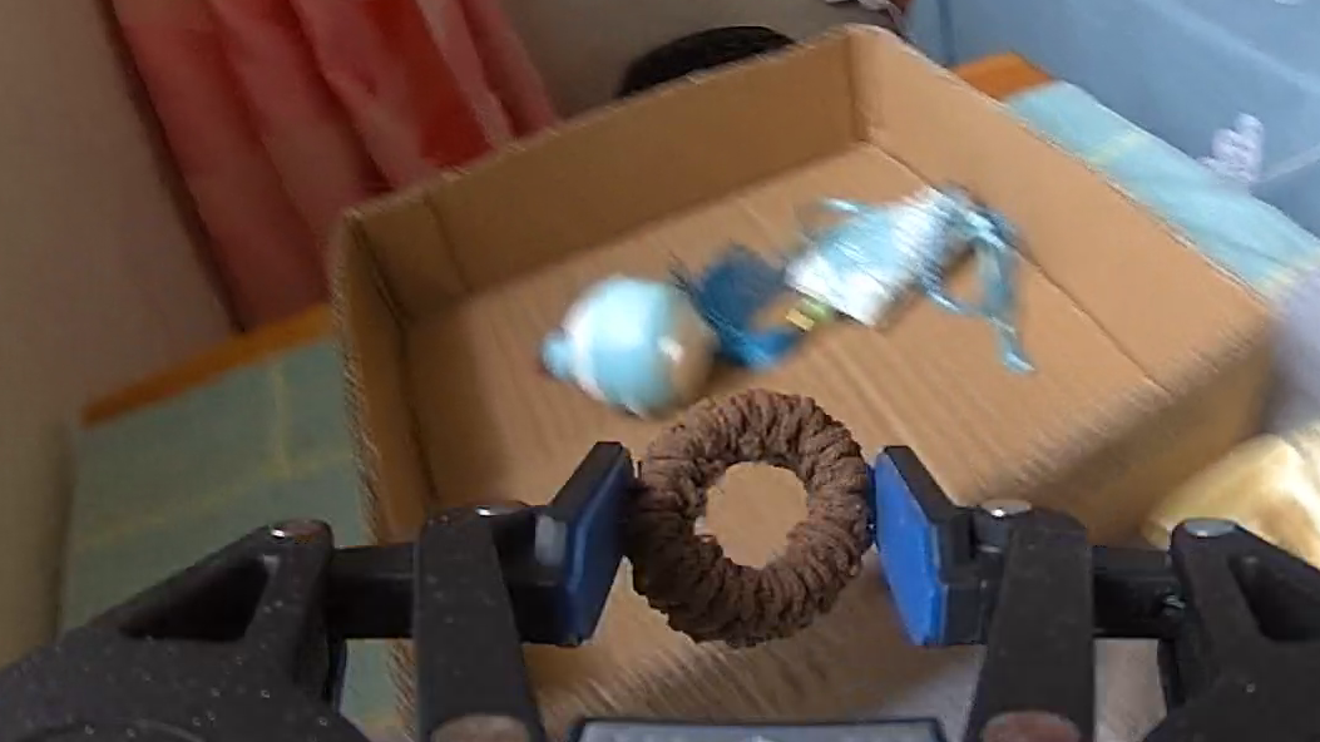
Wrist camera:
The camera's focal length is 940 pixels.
(1) Is the light blue plush toy located at (x=629, y=344) narrow enough relative to a 100 mm gripper opening?
Solution: Yes.
(2) Given that the brown hair scrunchie located at (x=713, y=598) won't move, must the cardboard box located at (x=455, y=276) go left or right to reach it?
Solution: Right.
(3) To get to the cardboard box located at (x=455, y=276), does the brown hair scrunchie located at (x=713, y=598) need to travel up or down in the frame?
Solution: Up.
(4) From the camera's viewpoint, does the brown hair scrunchie located at (x=713, y=598) sit closer or farther than the light blue plush toy located at (x=629, y=344)?
Solution: Closer.
(5) does moving the cardboard box located at (x=455, y=276) to the brown hair scrunchie located at (x=713, y=598) mean bringing it closer to the camera or farther from the camera?
Solution: Closer.
(6) Does the light blue plush toy located at (x=629, y=344) need to move down or up in the image so that it reaches the brown hair scrunchie located at (x=713, y=598)?
Solution: Down.
